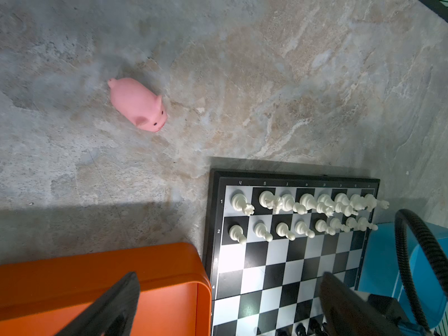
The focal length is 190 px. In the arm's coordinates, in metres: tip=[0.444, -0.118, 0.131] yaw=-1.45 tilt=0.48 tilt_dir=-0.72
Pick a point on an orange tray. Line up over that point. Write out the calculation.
Orange tray: pixel (26, 298)
Where the gripper would land: (186, 205)
Gap right in the picture ≈ -0.117 m
Gap up in the picture ≈ -0.033 m
Picture right, in the arm's axes = (cos(yaw), sin(yaw)) = (cos(-1.45), sin(-1.45)) = (0.121, -0.993)
Picture up, in the arm's axes = (-sin(yaw), cos(yaw)) = (0.993, 0.121)
Move = gap right · picture right + gap up · picture up = -0.117 · (0.121, -0.993) + (-0.033) · (0.993, 0.121) = (-0.047, 0.112) m
Goal = tip + move = (0.444, -0.118) + (-0.047, 0.112) = (0.397, -0.006) m
Distance to move = √((-0.047)² + 0.112²) = 0.121 m
Lined up already (within 0.02 m)? 0.121 ≥ 0.02, so no
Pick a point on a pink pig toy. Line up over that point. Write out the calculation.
Pink pig toy: pixel (134, 100)
Where the gripper would land: (186, 205)
Gap right in the picture ≈ -0.043 m
Gap up in the picture ≈ 0.095 m
Picture right, in the arm's axes = (cos(yaw), sin(yaw)) = (cos(-1.45), sin(-1.45)) = (0.121, -0.993)
Picture up, in the arm's axes = (-sin(yaw), cos(yaw)) = (0.993, 0.121)
Move = gap right · picture right + gap up · picture up = -0.043 · (0.121, -0.993) + 0.095 · (0.993, 0.121) = (0.089, 0.054) m
Goal = tip + move = (0.444, -0.118) + (0.089, 0.054) = (0.533, -0.064) m
Distance to move = √(0.089² + 0.054²) = 0.104 m
Lined up already (within 0.02 m)? 0.104 ≥ 0.02, so no
